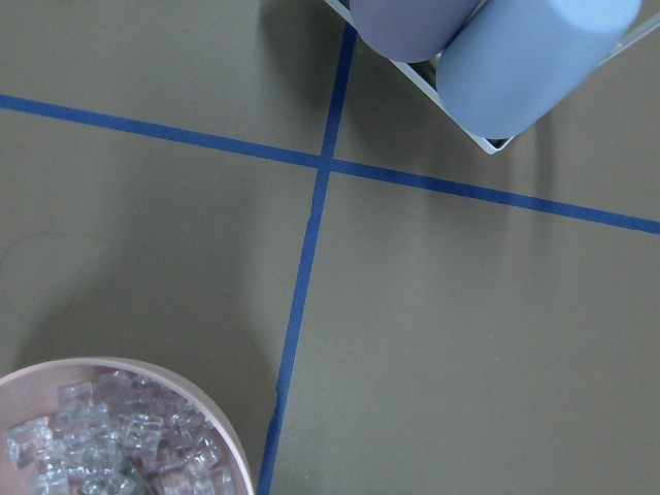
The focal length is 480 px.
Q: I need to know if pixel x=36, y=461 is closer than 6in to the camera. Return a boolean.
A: False
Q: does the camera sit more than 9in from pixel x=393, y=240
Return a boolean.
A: True
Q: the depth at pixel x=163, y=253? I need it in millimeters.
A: 370mm or so.
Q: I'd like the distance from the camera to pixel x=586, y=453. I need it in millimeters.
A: Depth: 386mm.
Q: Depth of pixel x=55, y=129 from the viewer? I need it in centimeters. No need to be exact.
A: That's 37cm.
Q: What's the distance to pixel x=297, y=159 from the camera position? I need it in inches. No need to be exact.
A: The depth is 15in.
